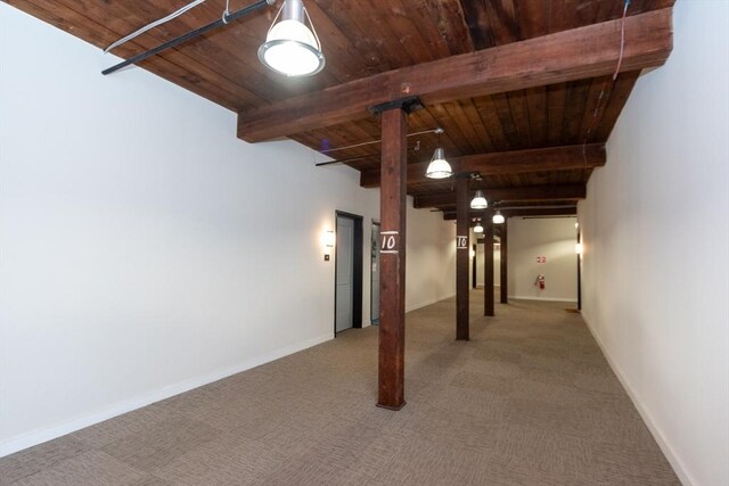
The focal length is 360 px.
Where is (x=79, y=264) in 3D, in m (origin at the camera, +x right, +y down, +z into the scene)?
(-2.24, 0.17, 2.86)

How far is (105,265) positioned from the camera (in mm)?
3027

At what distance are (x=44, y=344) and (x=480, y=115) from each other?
4569 millimetres

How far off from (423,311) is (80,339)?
24.1 ft

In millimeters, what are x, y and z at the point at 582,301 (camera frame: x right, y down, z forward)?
(5369, 1430, 8969)

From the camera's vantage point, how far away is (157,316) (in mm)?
3420

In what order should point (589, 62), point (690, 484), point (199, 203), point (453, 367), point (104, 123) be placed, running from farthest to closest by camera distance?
point (453, 367)
point (199, 203)
point (104, 123)
point (589, 62)
point (690, 484)

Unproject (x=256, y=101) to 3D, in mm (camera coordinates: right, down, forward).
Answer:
(-1180, -1548, 3994)

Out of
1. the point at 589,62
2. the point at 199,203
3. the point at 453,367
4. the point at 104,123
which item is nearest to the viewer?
the point at 589,62

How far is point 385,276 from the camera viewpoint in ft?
10.8

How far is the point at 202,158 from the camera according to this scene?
3861 mm

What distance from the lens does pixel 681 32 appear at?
2242 mm

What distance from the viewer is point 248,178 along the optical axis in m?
4.44

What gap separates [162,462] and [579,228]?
398 inches

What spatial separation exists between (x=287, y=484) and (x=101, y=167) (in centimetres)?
281

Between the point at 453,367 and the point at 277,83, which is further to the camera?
the point at 453,367

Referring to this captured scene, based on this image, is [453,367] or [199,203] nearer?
[199,203]

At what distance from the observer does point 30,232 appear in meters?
2.59

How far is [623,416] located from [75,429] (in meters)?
4.51

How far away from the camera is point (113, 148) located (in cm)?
310

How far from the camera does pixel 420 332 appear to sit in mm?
6609

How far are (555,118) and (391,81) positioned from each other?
88.7 inches

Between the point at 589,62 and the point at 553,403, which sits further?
the point at 553,403
